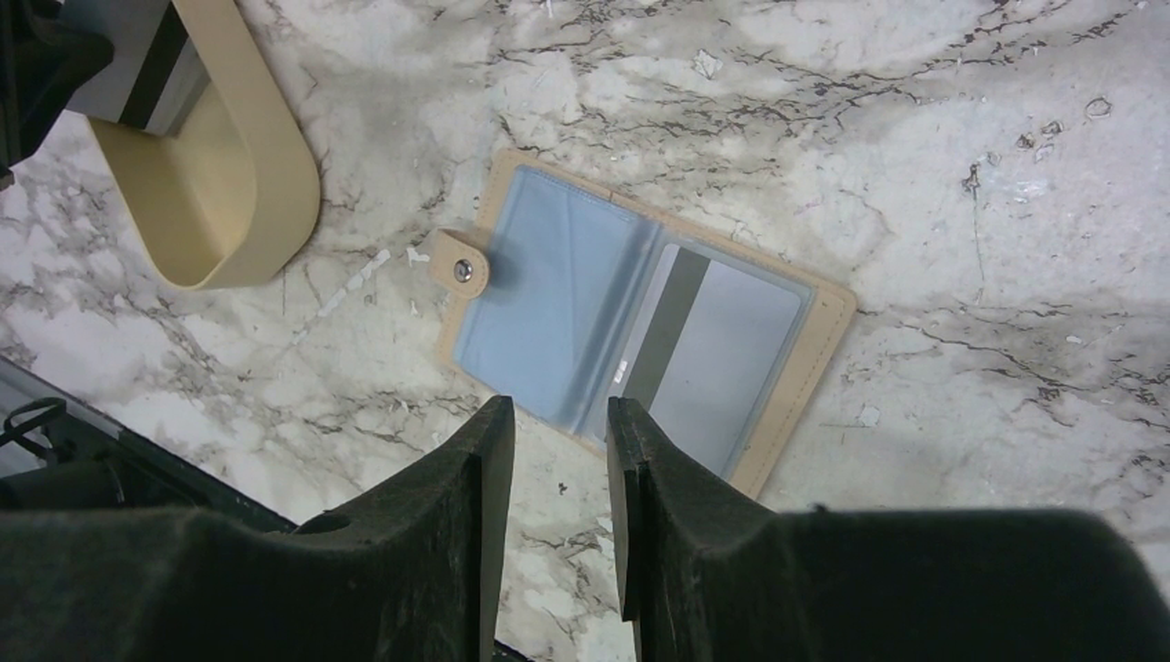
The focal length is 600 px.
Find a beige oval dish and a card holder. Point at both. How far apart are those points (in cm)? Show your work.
Beige oval dish: pixel (217, 182), depth ≈ 34.5 cm
Card holder: pixel (627, 306), depth ≈ 23.7 cm
Difference in the image plane ≈ 24.4 cm
Depth difference = 34.5 − 23.7 = 10.8 cm
Total distance = √(difference in the image plane² + depth difference²) = √(24.4² + 10.8²) = 26.7 cm
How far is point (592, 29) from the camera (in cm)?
23.9
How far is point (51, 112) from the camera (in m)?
0.270
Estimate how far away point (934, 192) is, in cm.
19.4
